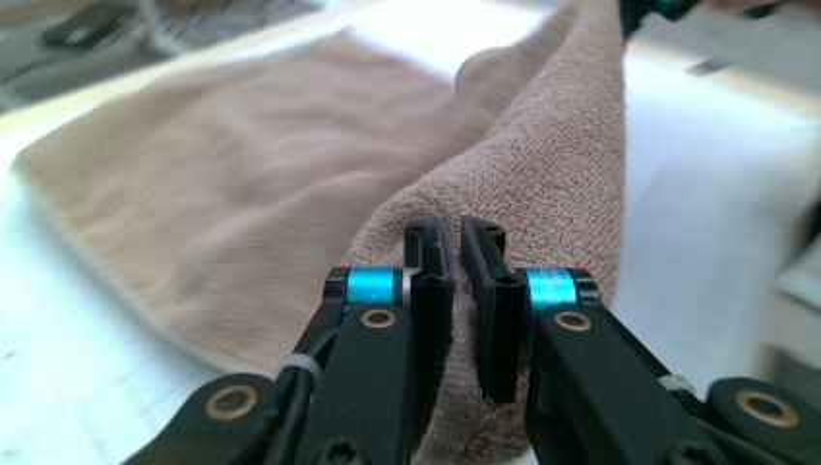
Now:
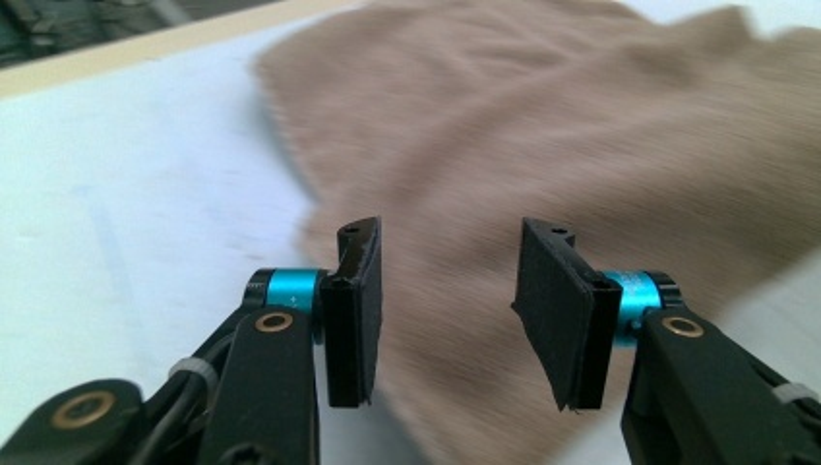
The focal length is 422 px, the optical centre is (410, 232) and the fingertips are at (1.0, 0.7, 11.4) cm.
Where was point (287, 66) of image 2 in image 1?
[56, 159]
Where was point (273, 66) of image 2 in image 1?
[40, 162]
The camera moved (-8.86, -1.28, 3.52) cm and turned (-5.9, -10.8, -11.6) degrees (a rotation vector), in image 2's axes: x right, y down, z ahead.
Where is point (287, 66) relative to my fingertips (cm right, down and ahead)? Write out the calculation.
In image 1: (56, 159)
Lens distortion: small
With the camera's turn undone = (56, 159) rotated by (5.9, 10.8, 11.6) degrees = (189, 69)
Disparity in x = 189 - 287 = -98 px
Pixels from centre = 189 - 410 = -221 px
Depth = (focal length × move right - pixels from centre × move ahead) / disparity = (422 × (-8.86) - (-221) × 3.52) / (-98) = (-3738.92 - (-777.92)) / (-98) = -2961 / (-98) = 30.2 cm
Right of the camera ≈ -8.9 cm
Down from the camera ≈ -12.0 cm
Offset = (right, down, depth) - fingertips = (-8.9, -12.0, 30.2) - (1.0, 0.7, 11.4) = (-9.9, -12.7, 18.8) cm
Between the fingers? no
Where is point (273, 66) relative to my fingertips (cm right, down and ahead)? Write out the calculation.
In image 1: (40, 162)
Lens distortion: small
With the camera's turn undone = (40, 162) rotated by (5.9, 10.8, 11.6) degrees = (176, 70)
Disparity in x = 176 - 273 = -97 px
Pixels from centre = 176 - 410 = -234 px
Depth = (focal length × move right - pixels from centre × move ahead) / disparity = (422 × (-8.86) - (-234) × 3.52) / (-97) = (-3738.92 - (-823.68)) / (-97) = -2915.24 / (-97) = 30.1 cm
Right of the camera = (x - centre x) × depth / focal length = (273 - 410) × 30.1 / 422 = -9.8 cm
Down from the camera = (y - centre y) × depth / focal length = (66 - 232) × 30.1 / 422 = -11.8 cm
Offset = (right, down, depth) - fingertips = (-9.8, -11.8, 30.1) - (1.0, 0.7, 11.4) = (-10.8, -12.5, 18.7) cm
Between the fingers? no
